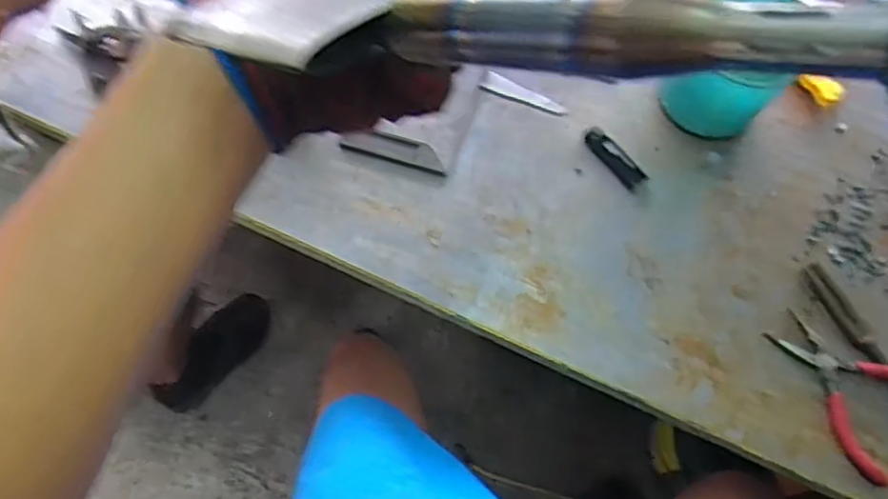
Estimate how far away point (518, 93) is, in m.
0.709
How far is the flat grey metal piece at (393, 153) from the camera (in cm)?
66.6
